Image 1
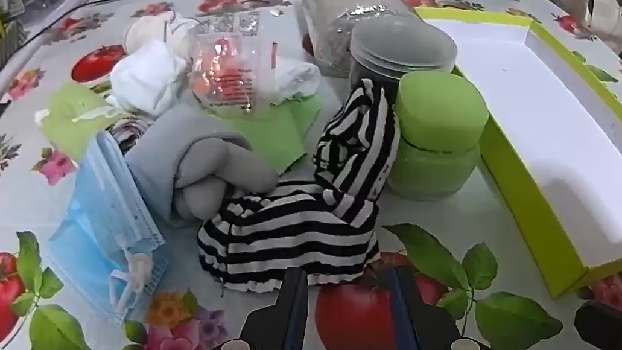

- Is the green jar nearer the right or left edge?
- right
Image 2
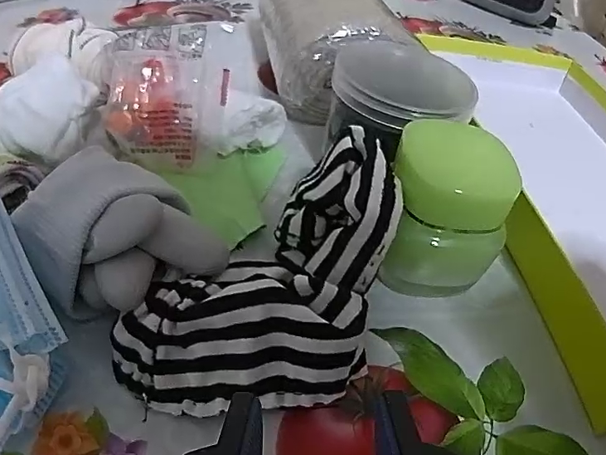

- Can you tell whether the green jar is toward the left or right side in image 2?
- right
